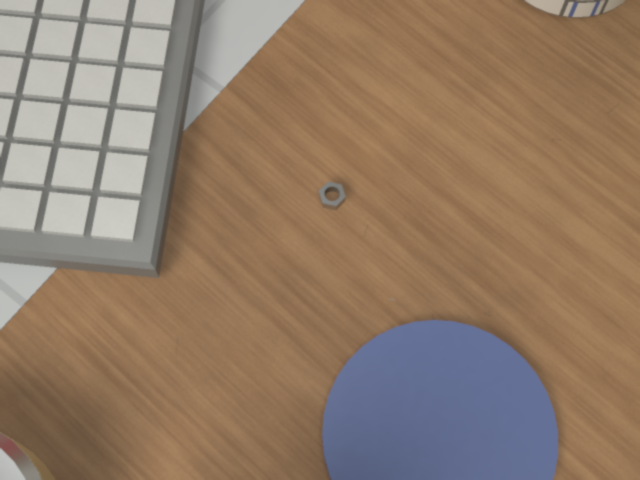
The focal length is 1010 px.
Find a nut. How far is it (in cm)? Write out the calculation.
Pixel: (332, 188)
Endpoints: (332, 182), (332, 209)
Span in pixels = 209 - 182 = 27 px
Actual span: about 1.1 cm
Distance from the camera = focal length * actual span / span in pixels = 1010 * 1.1 / 27 = 41.1 cm
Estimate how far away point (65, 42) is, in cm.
41.3
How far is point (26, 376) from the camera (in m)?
0.38
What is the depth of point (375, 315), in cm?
39.2
